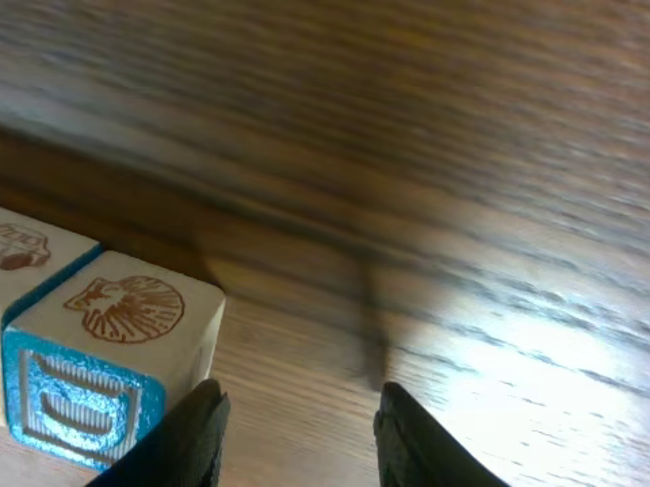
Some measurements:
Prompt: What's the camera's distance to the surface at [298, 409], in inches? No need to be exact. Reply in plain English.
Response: The distance from the camera to the surface at [298, 409] is 4 in.

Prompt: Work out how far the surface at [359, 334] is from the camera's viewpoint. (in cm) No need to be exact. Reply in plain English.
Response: The depth of the surface at [359, 334] is 10 cm.

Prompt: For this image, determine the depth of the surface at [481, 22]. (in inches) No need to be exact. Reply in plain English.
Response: Looking through the camera, the surface at [481, 22] is about 3 in away.

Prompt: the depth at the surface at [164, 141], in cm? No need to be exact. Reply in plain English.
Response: The estimated depth of the surface at [164, 141] from the camera is 9 cm.

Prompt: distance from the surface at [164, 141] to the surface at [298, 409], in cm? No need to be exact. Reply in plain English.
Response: The surface at [164, 141] and the surface at [298, 409] are 7 cm apart.

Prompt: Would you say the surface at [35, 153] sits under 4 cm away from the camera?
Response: no

